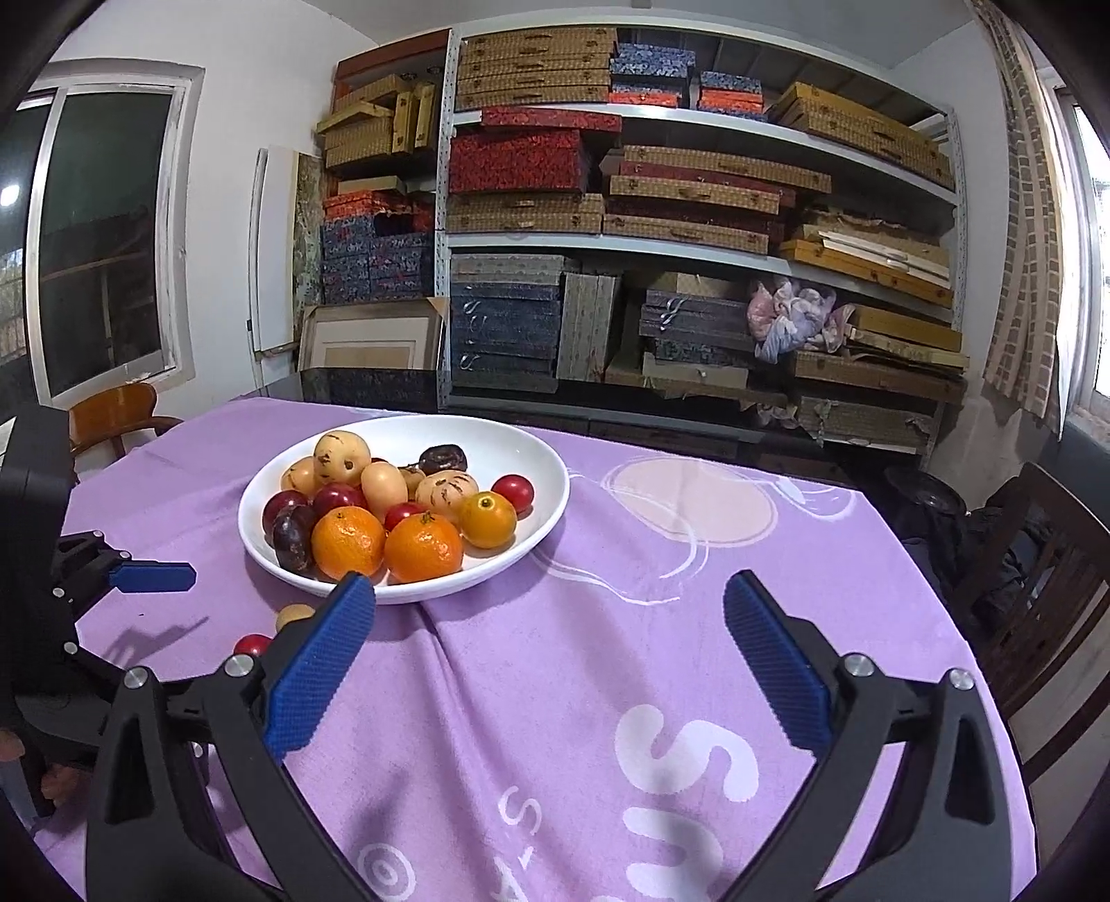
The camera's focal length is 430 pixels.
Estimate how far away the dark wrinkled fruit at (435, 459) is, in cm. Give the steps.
Real size ≈ 4.0 cm
Endpoints: (418, 461), (465, 456)
Apparent size = √((465 - 418)² + (461 - 456)²) = 47 px
Depth = focal length · real size / apparent size = 430 · 4.0 / 47 = 36.6 cm
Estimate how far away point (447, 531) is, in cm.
23.7
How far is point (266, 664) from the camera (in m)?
0.064
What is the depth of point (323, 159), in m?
1.307
